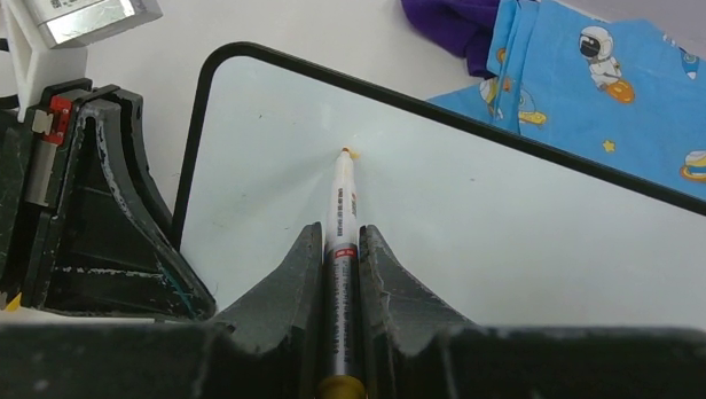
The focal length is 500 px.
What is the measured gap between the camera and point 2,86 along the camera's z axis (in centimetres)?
38.8

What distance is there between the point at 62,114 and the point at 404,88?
0.314 meters

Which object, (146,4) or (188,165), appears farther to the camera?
(188,165)

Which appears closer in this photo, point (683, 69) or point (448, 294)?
point (448, 294)

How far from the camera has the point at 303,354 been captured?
7.4 cm

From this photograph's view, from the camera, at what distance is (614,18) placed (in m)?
0.573

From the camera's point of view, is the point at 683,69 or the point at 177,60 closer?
the point at 177,60

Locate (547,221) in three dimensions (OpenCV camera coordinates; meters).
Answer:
(0.080, 0.009, 0.205)

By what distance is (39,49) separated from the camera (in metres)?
0.195

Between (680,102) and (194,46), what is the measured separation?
1.514 ft

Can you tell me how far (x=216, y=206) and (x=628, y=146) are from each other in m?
0.374

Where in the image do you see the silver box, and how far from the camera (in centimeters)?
(89, 1), 19.4 centimeters

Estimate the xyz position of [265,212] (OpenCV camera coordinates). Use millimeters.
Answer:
(-41, 6, 233)

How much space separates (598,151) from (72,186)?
0.401m

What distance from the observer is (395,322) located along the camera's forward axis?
0.254ft

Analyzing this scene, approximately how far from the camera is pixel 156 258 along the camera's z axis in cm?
23.6

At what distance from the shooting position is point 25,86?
201 mm

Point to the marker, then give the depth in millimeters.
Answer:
[342,209], 157 millimeters

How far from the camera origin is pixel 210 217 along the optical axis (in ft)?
0.792
